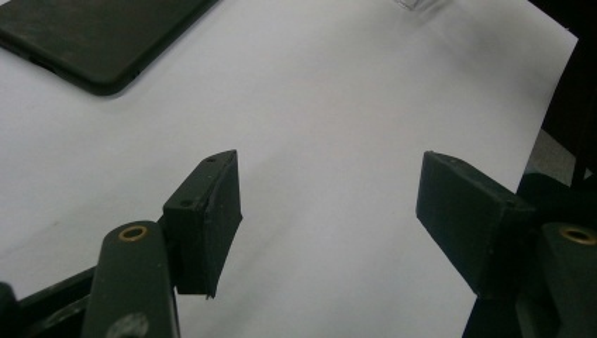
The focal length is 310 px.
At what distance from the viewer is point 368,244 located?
0.585ft

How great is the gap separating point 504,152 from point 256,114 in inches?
8.38

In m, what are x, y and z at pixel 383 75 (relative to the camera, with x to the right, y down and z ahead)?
(0.072, -0.079, 0.257)

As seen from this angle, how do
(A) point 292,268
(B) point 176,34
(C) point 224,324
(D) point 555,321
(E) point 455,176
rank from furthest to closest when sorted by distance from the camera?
(B) point 176,34 → (A) point 292,268 → (C) point 224,324 → (E) point 455,176 → (D) point 555,321

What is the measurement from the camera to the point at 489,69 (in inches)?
12.38

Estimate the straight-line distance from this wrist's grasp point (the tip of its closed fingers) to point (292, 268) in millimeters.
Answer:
69

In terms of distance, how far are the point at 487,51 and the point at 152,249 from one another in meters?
0.386

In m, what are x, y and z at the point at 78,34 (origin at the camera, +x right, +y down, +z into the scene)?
(-0.126, -0.077, 0.173)

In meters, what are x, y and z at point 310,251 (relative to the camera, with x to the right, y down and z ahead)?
(0.006, 0.044, 0.166)

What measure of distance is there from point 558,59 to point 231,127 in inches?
16.47

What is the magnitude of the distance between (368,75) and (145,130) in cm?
17.3

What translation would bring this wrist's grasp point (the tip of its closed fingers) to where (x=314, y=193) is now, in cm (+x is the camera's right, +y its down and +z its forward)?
(0.0, 1.3, 7.2)

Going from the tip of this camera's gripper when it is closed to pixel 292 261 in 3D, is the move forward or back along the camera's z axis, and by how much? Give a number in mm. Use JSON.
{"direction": "forward", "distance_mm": 48}

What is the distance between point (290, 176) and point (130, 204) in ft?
0.282

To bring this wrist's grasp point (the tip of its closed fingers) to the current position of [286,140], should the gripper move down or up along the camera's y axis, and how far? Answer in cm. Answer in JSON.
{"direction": "up", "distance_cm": 2.0}

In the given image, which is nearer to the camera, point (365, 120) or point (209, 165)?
point (209, 165)

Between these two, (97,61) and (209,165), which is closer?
(209,165)

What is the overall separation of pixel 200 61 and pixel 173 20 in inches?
1.23

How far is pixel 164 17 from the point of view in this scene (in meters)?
0.199

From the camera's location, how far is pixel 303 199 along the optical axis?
179 millimetres

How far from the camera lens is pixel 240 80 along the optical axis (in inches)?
8.12

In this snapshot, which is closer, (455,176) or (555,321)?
(555,321)

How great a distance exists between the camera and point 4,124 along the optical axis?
0.485 feet

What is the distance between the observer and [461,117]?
0.263 meters

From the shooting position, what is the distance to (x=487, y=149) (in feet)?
0.833

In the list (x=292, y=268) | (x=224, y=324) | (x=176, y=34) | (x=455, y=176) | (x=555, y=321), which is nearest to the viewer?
(x=555, y=321)

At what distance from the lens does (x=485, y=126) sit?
0.879 feet
